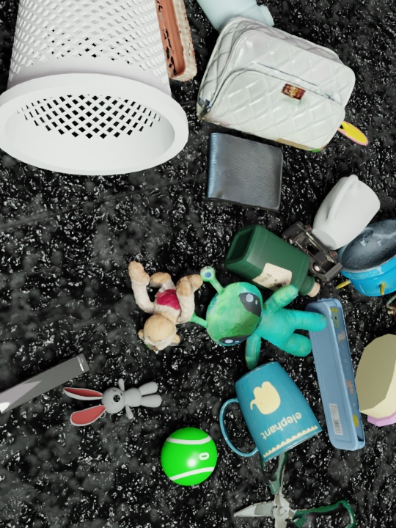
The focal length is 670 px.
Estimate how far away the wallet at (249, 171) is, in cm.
89.7
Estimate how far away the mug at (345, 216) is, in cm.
93.8
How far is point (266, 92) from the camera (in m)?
0.85
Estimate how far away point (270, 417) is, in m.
0.80
